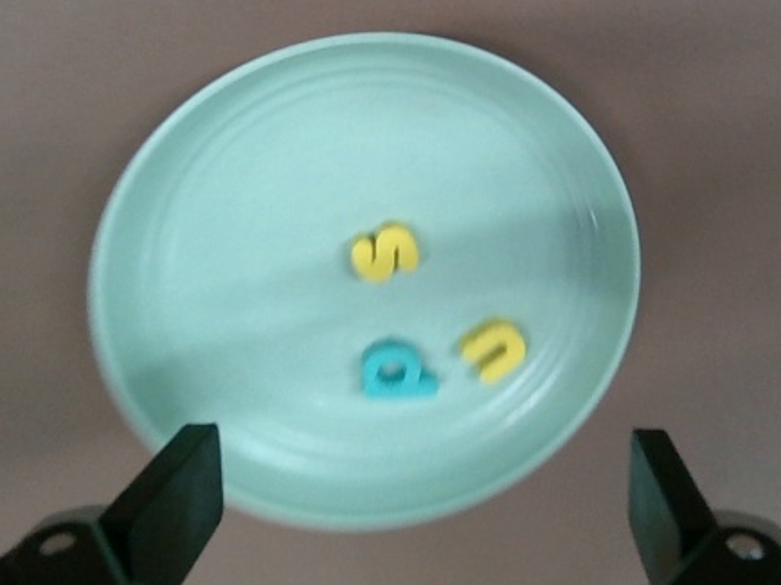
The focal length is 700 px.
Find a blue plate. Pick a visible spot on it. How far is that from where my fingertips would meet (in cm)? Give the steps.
Where the fingertips would meet: at (431, 443), depth ≈ 16.4 cm
Blue plate: at (234, 314), depth ≈ 26.8 cm
Forward = object depth - fingertip depth = 26.8 - 16.4 = 10.4 cm
Right of the fingertips ≈ -8.3 cm
Down from the fingertips ≈ -1.2 cm
Straight-line distance = √(forward² + right² + down²) = √(10.4² + (-8.3)² + (-1.2)²) = 13.4 cm
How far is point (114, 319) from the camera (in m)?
0.24
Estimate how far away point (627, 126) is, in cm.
27.8
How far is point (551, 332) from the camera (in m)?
0.29
